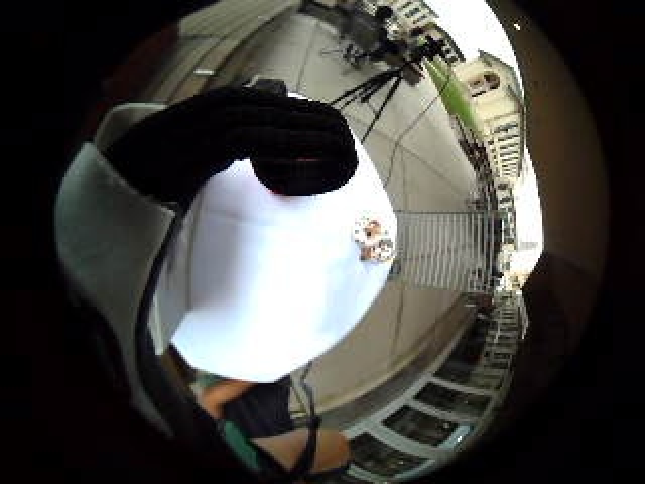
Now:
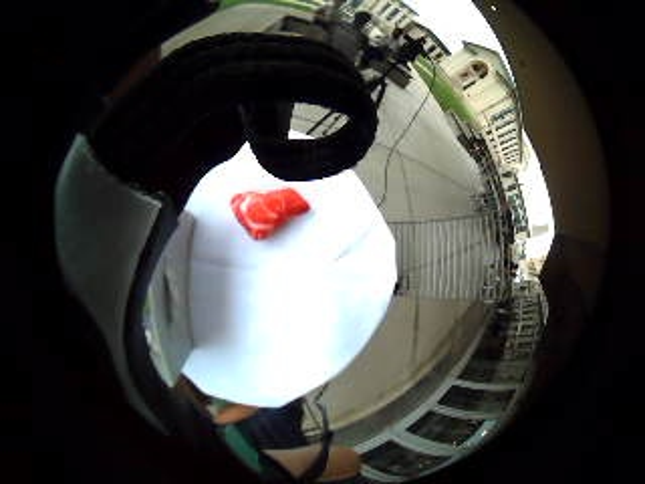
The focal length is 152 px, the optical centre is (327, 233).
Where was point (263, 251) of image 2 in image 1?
[276, 208]
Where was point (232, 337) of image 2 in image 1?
[234, 297]
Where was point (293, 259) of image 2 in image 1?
[305, 221]
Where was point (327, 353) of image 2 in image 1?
[326, 322]
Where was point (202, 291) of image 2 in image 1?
[208, 244]
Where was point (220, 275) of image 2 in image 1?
[230, 228]
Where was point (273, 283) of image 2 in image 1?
[283, 242]
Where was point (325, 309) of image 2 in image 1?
[329, 275]
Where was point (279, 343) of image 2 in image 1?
[281, 307]
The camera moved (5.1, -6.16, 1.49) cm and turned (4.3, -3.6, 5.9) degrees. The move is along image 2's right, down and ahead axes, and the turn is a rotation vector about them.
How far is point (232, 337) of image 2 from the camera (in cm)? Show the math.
Match in image 1: (234, 297)
Lens distortion: too large to triangulate
Depth by eye ≈ 27.5 cm
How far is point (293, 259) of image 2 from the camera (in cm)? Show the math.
Match in image 1: (305, 221)
Lens distortion: small
With the camera's turn undone = (305, 221) rotated by (-4.3, 3.6, -5.9) degrees = (314, 234)
Shift in y = 234 - 259 = -25 px
Pixels from centre = 234 - 233 = 1 px
Depth = (focal length · move down - pixels from centre · move ahead) / shift = (152 · (-6.16) - 1 · 1.49) / (-25) = (-936.32 - 1.49) / (-25) = -937.81 / (-25) = 37.5 cm
